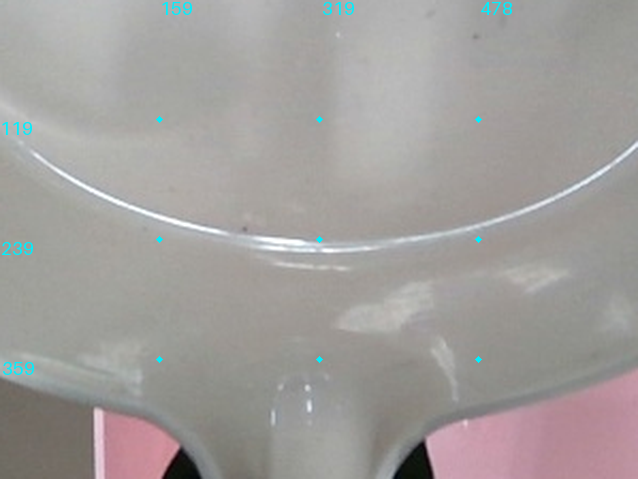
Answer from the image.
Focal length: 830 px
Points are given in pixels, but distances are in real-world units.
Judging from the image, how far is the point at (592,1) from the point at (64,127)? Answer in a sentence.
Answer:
The point at (64,127) lies at a distance from the point at (592,1) of about 5.4 inches.
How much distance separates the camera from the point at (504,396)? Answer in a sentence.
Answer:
The point at (504,396) has a depth from the camera of 6.3 inches.
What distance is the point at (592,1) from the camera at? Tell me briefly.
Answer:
The depth of the point at (592,1) is 7.8 inches.
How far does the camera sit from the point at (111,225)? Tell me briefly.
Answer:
The point at (111,225) sits 8.1 inches from the camera.
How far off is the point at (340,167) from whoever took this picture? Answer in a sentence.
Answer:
The distance from the camera to the point at (340,167) is 8.3 inches.
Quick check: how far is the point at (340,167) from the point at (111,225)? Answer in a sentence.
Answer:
Going straight from the point at (340,167) to the point at (111,225) covers 2.3 inches.
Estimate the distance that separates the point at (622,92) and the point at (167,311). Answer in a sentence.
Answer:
Measured in 3D, the distance from the point at (622,92) to the point at (167,311) is 4.7 inches.
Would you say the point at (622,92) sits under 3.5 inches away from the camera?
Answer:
no
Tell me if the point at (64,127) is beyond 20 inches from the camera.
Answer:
no
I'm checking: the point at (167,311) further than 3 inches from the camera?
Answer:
yes
